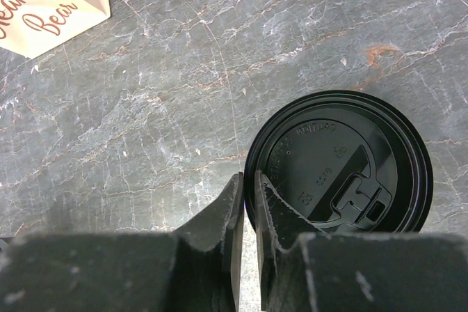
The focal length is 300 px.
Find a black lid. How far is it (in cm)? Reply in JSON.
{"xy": [339, 153], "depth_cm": 14.4}
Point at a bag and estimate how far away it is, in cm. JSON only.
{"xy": [25, 14], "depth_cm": 26.1}
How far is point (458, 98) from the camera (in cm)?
17.4
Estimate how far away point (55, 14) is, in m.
0.27
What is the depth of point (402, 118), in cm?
13.9
